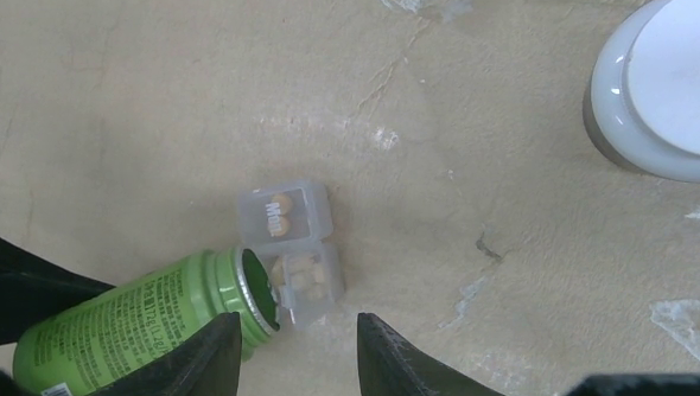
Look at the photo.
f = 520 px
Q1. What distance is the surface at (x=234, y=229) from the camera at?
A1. Approx. 26.6 cm.

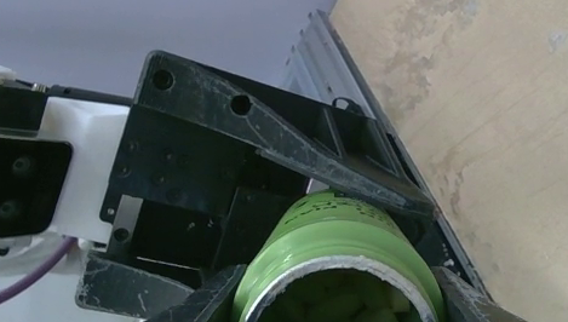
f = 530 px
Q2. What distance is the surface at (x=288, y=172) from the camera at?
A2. Approx. 25.0 cm.

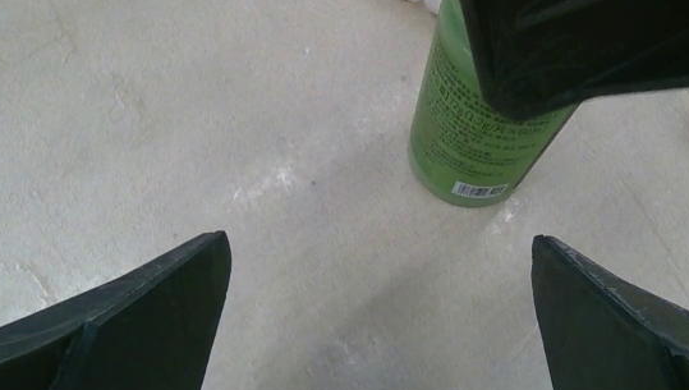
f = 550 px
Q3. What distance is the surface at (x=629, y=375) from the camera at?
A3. Approx. 8.4 cm.

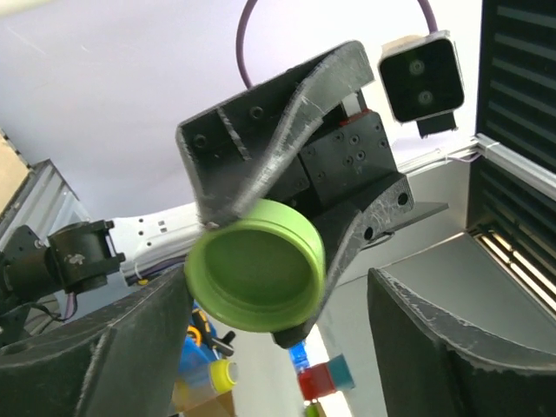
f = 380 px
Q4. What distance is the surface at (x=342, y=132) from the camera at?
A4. Approx. 20.4 cm.

